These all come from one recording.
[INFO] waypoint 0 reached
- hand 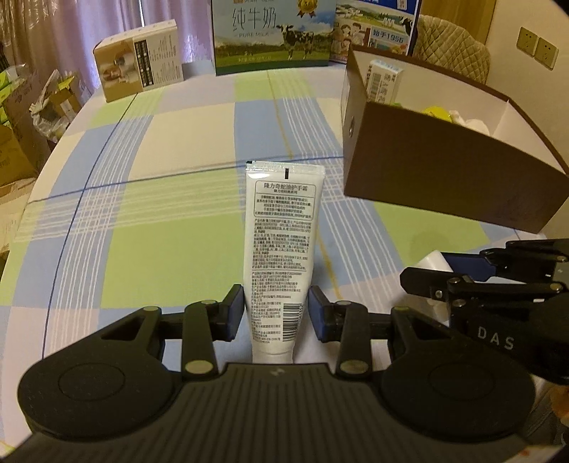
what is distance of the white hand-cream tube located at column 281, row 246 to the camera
5.8 in

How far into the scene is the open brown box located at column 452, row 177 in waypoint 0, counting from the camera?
9.5 in

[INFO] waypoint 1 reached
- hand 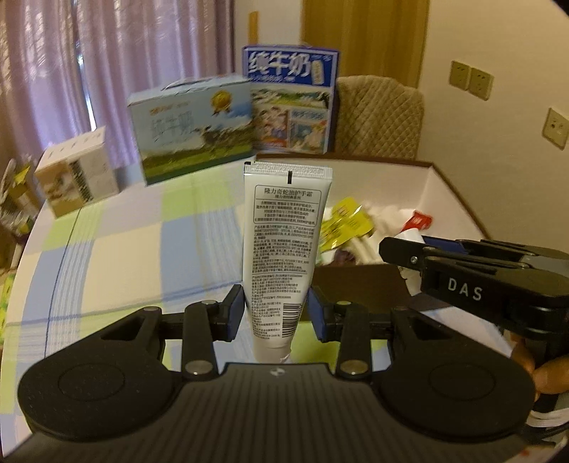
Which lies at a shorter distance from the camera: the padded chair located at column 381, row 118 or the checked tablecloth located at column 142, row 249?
The checked tablecloth

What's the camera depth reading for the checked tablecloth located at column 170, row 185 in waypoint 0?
11.8 in

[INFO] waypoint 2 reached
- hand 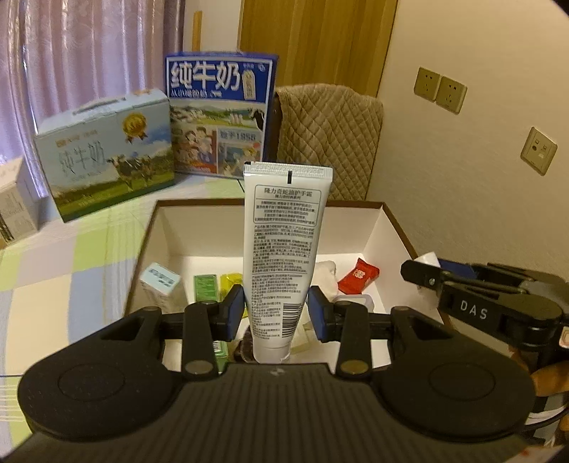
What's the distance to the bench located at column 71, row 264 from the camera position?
14.4 in

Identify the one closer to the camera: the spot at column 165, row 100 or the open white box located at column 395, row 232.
The open white box located at column 395, row 232

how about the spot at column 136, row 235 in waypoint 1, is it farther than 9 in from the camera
Yep

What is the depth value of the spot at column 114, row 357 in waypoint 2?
2.2 in

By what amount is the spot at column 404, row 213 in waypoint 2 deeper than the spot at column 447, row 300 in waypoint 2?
27.6 in

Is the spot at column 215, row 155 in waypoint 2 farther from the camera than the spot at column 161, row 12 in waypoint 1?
Nope

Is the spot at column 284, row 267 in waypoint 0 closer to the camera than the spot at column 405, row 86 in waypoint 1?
Yep

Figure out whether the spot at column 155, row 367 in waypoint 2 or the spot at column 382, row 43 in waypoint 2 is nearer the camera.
The spot at column 155, row 367 in waypoint 2

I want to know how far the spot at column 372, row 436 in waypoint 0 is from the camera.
1.5 in

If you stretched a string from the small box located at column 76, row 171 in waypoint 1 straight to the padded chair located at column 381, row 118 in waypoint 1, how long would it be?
34.7 in

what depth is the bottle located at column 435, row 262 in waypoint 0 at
6.3 in

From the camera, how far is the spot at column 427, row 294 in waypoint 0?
5.9 in

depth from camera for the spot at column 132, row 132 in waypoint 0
14.7 in

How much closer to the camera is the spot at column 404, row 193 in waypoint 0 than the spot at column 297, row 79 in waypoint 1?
11.2 in

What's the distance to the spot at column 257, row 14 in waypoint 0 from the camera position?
16.3 in

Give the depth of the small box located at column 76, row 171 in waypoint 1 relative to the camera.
17.6 in

